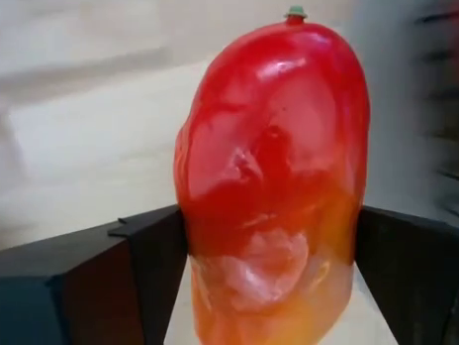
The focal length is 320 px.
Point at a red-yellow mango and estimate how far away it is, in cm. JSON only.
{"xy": [273, 176], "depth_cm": 8.2}
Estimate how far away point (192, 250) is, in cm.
9.6
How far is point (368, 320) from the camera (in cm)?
23.4
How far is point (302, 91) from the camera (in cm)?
8.1
